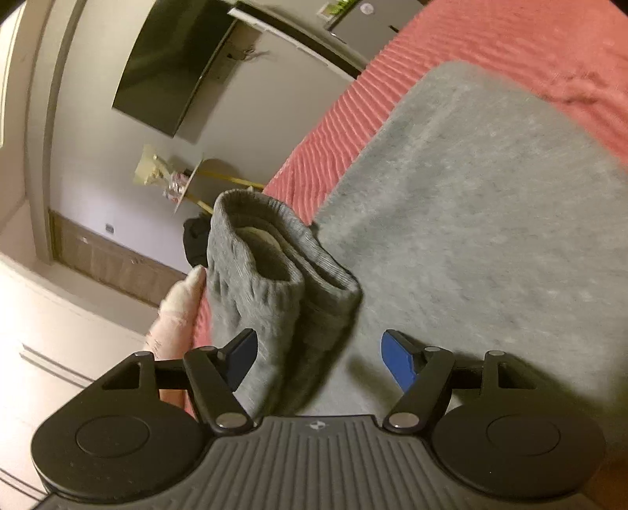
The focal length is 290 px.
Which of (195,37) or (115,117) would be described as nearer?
(195,37)

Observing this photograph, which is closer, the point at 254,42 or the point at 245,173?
the point at 254,42

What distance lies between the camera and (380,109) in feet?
1.032

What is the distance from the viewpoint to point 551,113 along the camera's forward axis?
0.093m

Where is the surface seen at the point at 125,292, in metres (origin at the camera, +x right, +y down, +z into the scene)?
(-2.480, 0.319, 3.145)

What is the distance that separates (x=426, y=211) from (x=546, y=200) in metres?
0.074

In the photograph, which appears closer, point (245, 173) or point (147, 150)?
point (147, 150)

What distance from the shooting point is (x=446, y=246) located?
0.145 m

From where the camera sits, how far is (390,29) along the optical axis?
94.9 centimetres

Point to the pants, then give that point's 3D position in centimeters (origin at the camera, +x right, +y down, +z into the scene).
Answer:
[490, 235], at (8.1, -1.5, 12.3)

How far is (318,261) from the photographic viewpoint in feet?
0.664

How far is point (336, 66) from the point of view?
1257mm

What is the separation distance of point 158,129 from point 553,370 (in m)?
2.215

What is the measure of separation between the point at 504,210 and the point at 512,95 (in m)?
0.067

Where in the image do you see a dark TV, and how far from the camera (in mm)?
[176,66], 1333 mm

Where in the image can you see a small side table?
[188, 184]

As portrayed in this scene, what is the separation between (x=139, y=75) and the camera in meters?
1.318

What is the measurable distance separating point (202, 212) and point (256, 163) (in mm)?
660

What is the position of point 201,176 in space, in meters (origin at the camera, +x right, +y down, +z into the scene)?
(-0.920, -0.700, 2.059)

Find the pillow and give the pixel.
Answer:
(176, 314)

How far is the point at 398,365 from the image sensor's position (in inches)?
4.18
